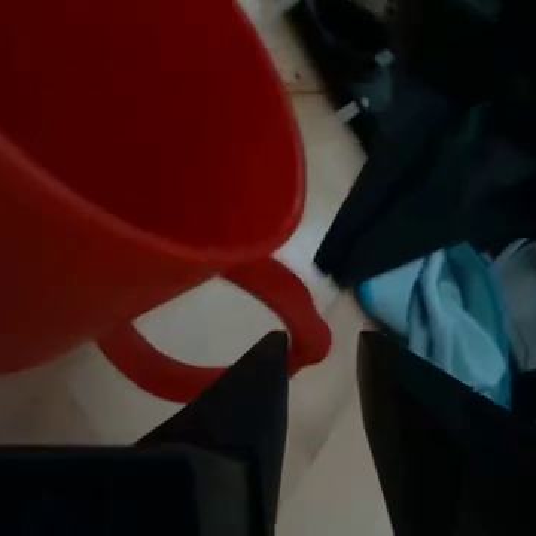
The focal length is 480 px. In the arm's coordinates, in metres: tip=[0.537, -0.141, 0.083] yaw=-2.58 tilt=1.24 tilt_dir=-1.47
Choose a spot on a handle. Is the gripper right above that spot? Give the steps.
Handle: pixel (176, 380)
Spot straight below the gripper: (108, 432)
Error right in the picture ≈ 0.001 m
Error up in the picture ≈ 0.009 m
Picture right, in the arm's axes = (cos(yaw), sin(yaw)) = (cos(-2.58), sin(-2.58)) = (-0.846, -0.533)
Picture up, in the arm's axes = (-sin(yaw), cos(yaw)) = (0.533, -0.846)
Move = error right × picture right + error up × picture up = 0.001 × (-0.846, -0.533) + 0.009 × (0.533, -0.846) = (0.004, -0.008) m
Goal = tip + move = (0.537, -0.141) + (0.004, -0.008) = (0.541, -0.149) m
Distance to move = √(0.004² + (-0.008)²) = 0.009 m
Lined up (within 0.02 m)? 0.009 < 0.02, so yes
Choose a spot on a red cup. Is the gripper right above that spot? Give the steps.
Red cup: pixel (52, 151)
Spot straight below the gripper: (108, 432)
Error right in the picture ≈ -0.053 m
Error up in the picture ≈ 0.069 m
Picture right, in the arm's axes = (cos(yaw), sin(yaw)) = (cos(-2.58), sin(-2.58)) = (-0.846, -0.533)
Picture up, in the arm's axes = (-sin(yaw), cos(yaw)) = (0.533, -0.846)
Move = error right × picture right + error up × picture up = -0.053 × (-0.846, -0.533) + 0.069 × (0.533, -0.846) = (0.082, -0.030) m
Goal = tip + move = (0.537, -0.141) + (0.082, -0.030) = (0.619, -0.171) m
Distance to move = √(0.082² + (-0.030)²) = 0.087 m
Lined up (within 0.02 m)? 0.087 ≥ 0.02, so no
